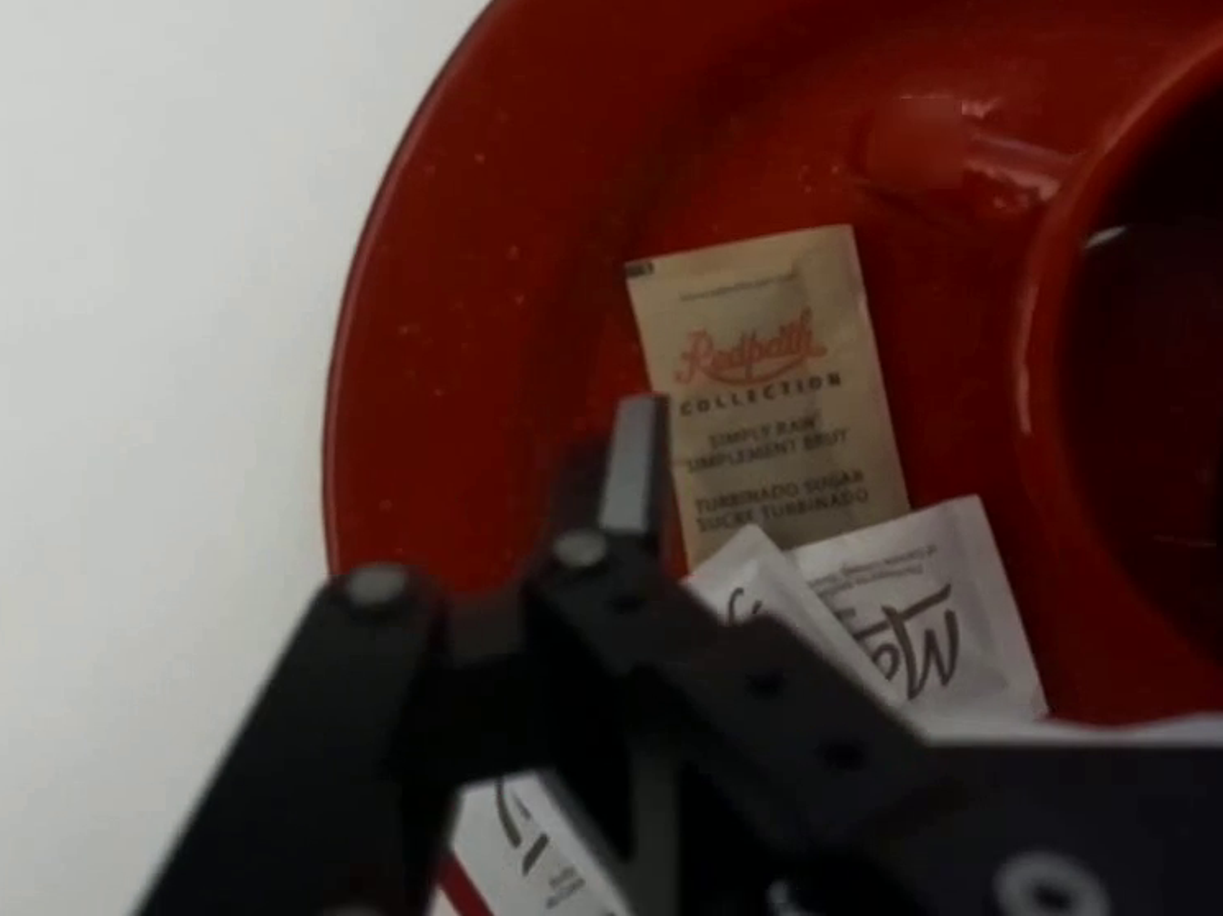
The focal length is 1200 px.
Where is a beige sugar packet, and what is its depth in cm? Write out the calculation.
Position in the image: (751, 306)
Opposite edges: (736, 243), (800, 542)
Size in pixels = √((800 − 736)² + (542 − 243)²) = 306 px
True size ≈ 5.7 cm
Distance = focal length × true size / size in pixels = 1200 × 5.7 / 306 = 22.4 cm
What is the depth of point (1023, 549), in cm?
22.1
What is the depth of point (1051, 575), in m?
0.219
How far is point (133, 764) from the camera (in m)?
0.256
